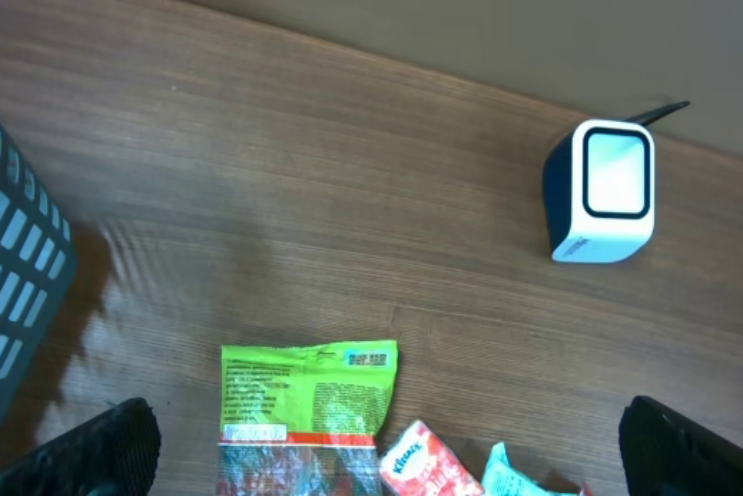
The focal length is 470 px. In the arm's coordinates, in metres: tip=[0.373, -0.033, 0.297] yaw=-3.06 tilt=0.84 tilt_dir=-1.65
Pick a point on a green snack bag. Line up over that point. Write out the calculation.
Green snack bag: at (307, 394)
Where the gripper would land: (320, 434)
Gap right in the image ≈ -0.013 m
Gap up in the image ≈ 0.029 m
Image right, in the arm's axes = (cos(yaw), sin(yaw)) = (cos(-3.06), sin(-3.06)) = (-0.997, -0.082)
Image up, in the arm's axes = (-sin(yaw), cos(yaw)) = (0.082, -0.997)
Move = gap right · image right + gap up · image up = -0.013 · (-0.997, -0.082) + 0.029 · (0.082, -0.997) = (0.015, -0.028) m
New position = tip + move = (0.373, -0.033) + (0.015, -0.028) = (0.388, -0.061) m
Length of the move = √(0.015² + (-0.028)²) = 0.032 m
Lined up before moving (within 0.02 m)? 0.032 ≥ 0.02, so no
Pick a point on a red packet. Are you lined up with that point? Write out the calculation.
Red packet: at (424, 473)
Where the gripper would land: (320, 434)
Gap right in the image ≈ 0.081 m
Gap up in the image ≈ -0.028 m
Image right, in the arm's axes = (cos(yaw), sin(yaw)) = (cos(-3.06), sin(-3.06)) = (-0.997, -0.082)
Image up, in the arm's axes = (-sin(yaw), cos(yaw)) = (0.082, -0.997)
Move = gap right · image right + gap up · image up = 0.081 · (-0.997, -0.082) + (-0.028) · (0.082, -0.997) = (-0.083, 0.021) m
New position = tip + move = (0.373, -0.033) + (-0.083, 0.021) = (0.290, -0.012) m
Length of the move = √((-0.083)² + 0.021²) = 0.086 m
Lined up (within 0.02 m)? 0.086 ≥ 0.02, so no
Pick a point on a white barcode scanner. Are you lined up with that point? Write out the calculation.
White barcode scanner: at (599, 169)
Where the gripper would land: (320, 434)
Gap right in the image ≈ 0.239 m
Gap up in the image ≈ 0.232 m
Image right, in the arm's axes = (cos(yaw), sin(yaw)) = (cos(-3.06), sin(-3.06)) = (-0.997, -0.082)
Image up, in the arm's axes = (-sin(yaw), cos(yaw)) = (0.082, -0.997)
Move = gap right · image right + gap up · image up = 0.239 · (-0.997, -0.082) + 0.232 · (0.082, -0.997) = (-0.219, -0.251) m
New position = tip + move = (0.373, -0.033) + (-0.219, -0.251) = (0.154, -0.284) m
Length of the move = √((-0.219)² + (-0.251)²) = 0.333 m
Lined up (within 0.02 m)? 0.333 ≥ 0.02, so no
